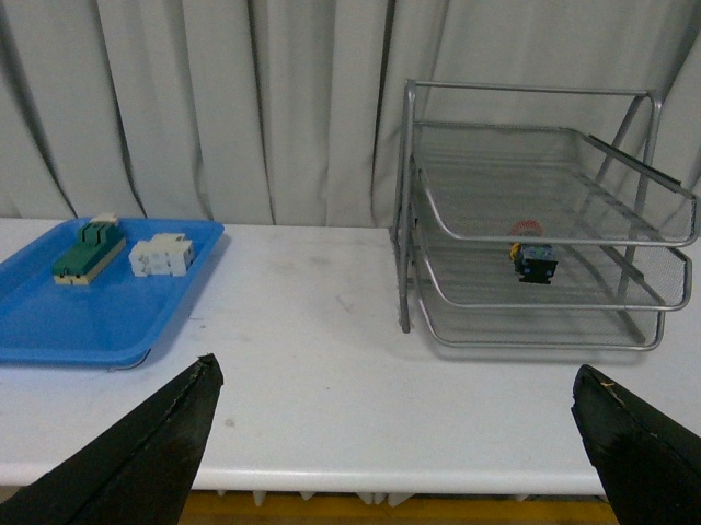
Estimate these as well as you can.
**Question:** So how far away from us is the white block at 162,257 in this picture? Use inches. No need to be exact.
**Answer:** Estimated at 23 inches.

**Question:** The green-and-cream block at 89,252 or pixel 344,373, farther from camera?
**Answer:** The green-and-cream block at 89,252, I'd say.

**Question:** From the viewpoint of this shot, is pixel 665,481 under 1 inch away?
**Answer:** No.

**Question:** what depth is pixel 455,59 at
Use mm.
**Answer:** 596 millimetres or so.

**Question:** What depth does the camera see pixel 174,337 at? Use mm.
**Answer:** 497 millimetres.

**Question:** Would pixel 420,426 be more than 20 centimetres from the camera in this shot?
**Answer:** Yes.

